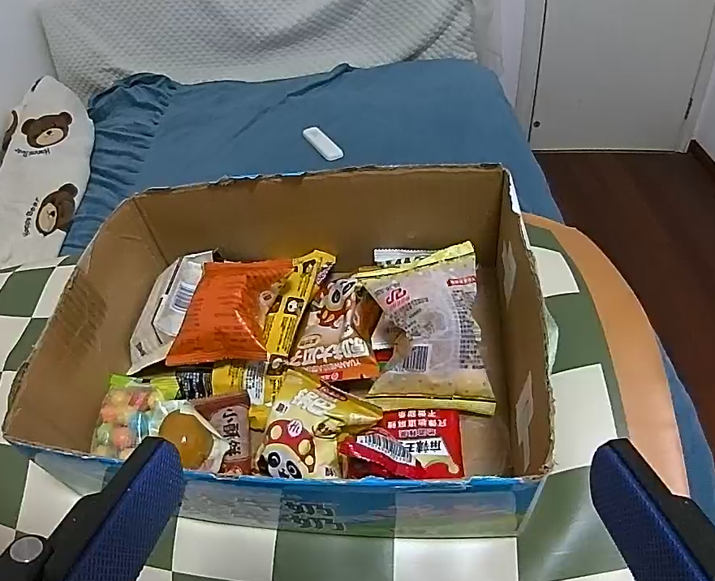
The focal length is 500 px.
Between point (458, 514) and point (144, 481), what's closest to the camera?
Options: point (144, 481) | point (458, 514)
point (144, 481)
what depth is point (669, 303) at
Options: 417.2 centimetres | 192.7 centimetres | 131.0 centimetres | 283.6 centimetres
131.0 centimetres
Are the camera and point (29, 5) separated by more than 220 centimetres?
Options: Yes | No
No
